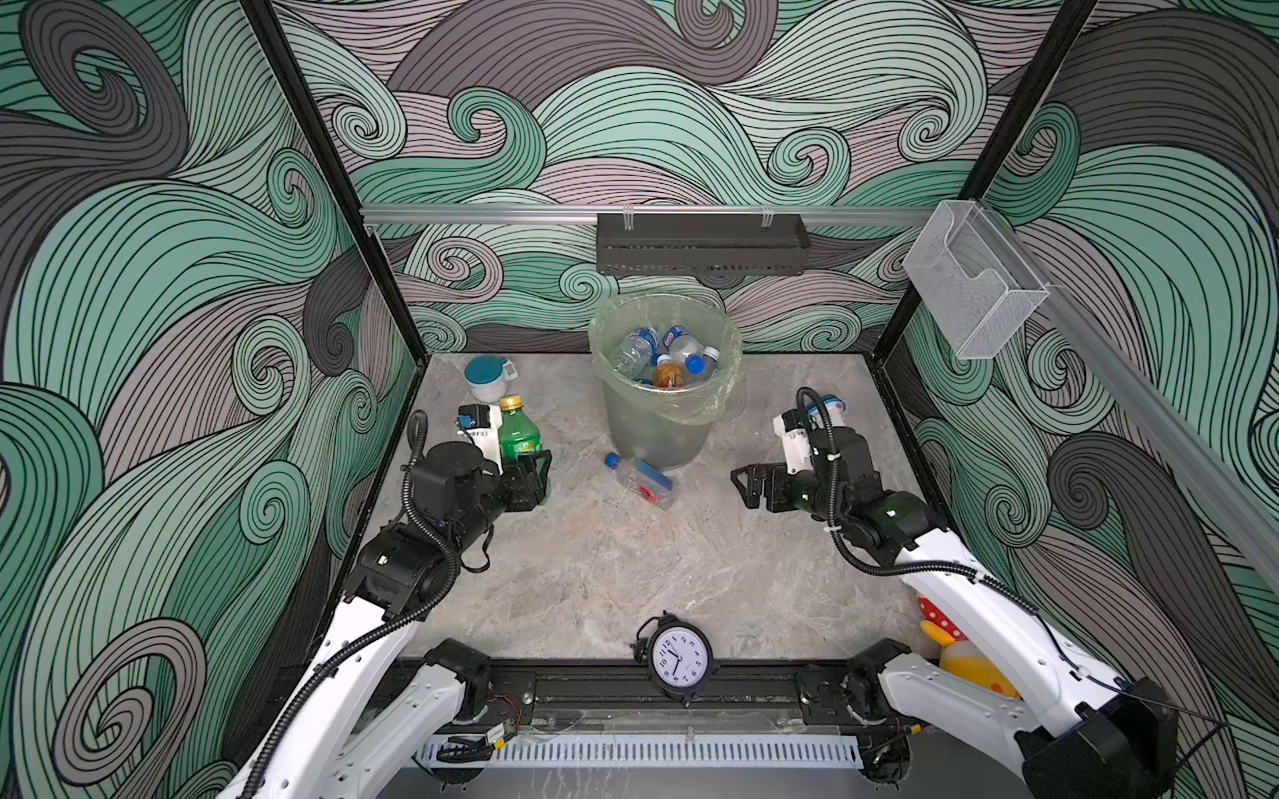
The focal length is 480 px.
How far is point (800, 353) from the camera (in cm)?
125.7
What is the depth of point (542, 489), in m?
0.637
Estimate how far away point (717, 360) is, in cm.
93.7
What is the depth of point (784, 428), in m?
0.715
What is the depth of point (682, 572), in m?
0.883
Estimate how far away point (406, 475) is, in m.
0.489
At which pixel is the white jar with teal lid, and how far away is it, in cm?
(487, 376), 109.5 cm
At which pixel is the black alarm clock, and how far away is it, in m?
(680, 658), 0.763 m
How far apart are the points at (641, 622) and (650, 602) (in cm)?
3.8
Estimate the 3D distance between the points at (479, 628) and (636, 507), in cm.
35.1
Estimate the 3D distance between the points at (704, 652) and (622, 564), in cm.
20.4
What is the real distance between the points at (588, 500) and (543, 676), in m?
0.314
